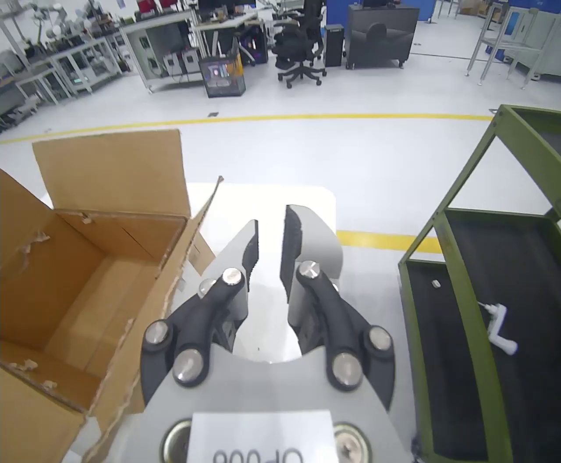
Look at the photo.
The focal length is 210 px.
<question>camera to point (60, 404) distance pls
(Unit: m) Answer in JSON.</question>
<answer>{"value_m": 0.176}</answer>
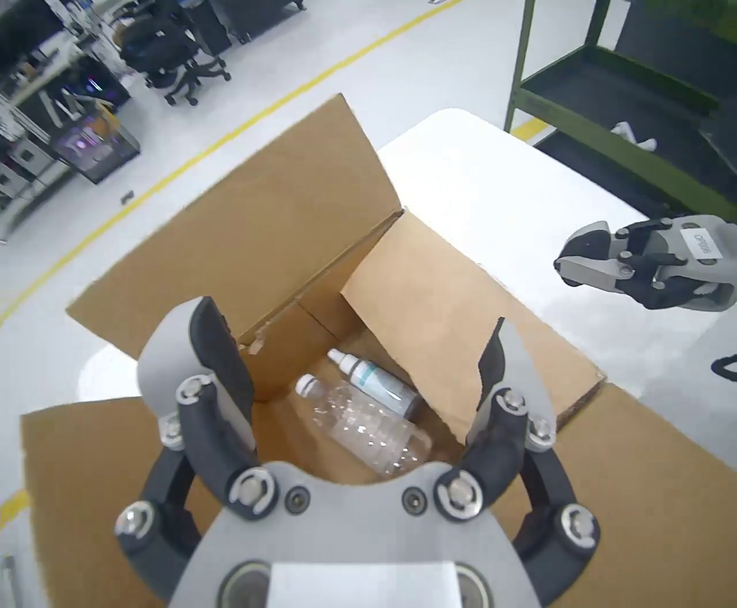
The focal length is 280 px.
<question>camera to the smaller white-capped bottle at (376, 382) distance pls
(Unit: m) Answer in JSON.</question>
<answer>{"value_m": 0.348}</answer>
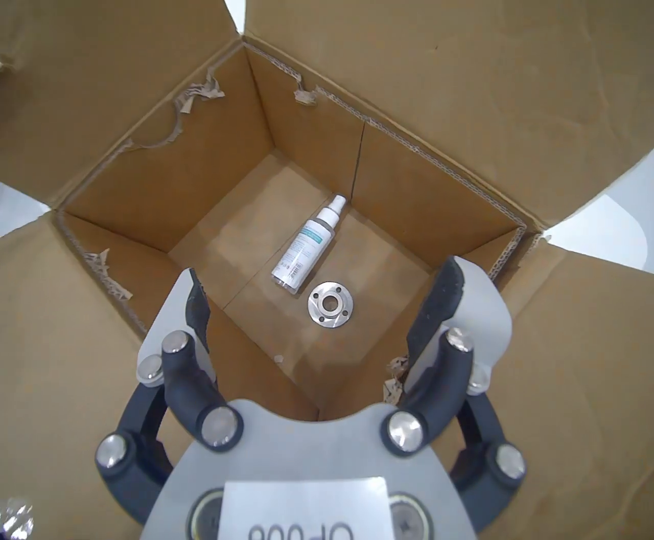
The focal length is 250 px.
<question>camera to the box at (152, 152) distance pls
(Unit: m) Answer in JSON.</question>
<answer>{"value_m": 0.227}</answer>
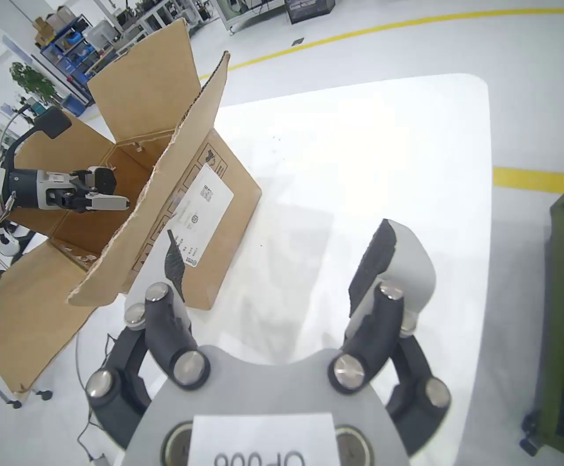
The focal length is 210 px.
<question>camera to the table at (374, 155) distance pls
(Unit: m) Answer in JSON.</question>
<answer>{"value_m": 0.343}</answer>
